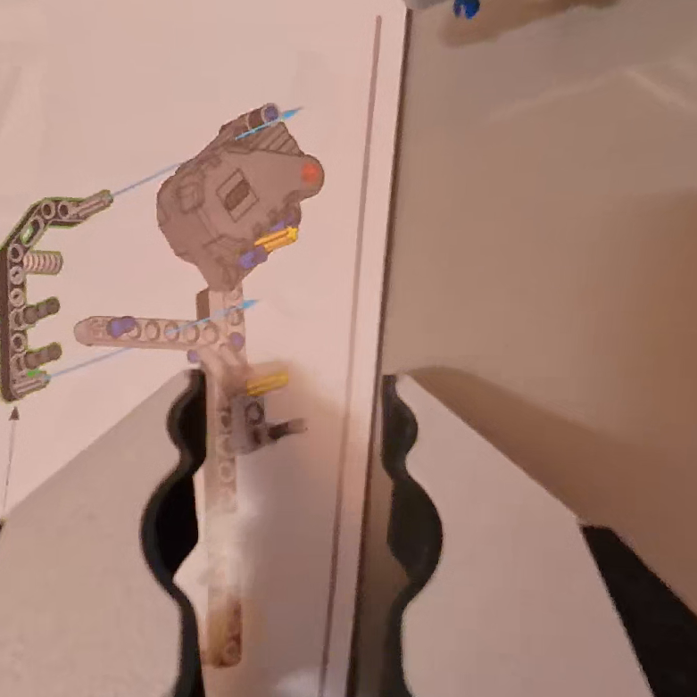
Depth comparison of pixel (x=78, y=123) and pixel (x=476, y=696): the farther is pixel (x=78, y=123).
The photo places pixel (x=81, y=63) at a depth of 18.1 centimetres.
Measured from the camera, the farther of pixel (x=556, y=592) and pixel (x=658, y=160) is pixel (x=658, y=160).
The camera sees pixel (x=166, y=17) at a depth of 17.9 centimetres.
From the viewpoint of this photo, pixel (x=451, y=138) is 16.6 centimetres away.
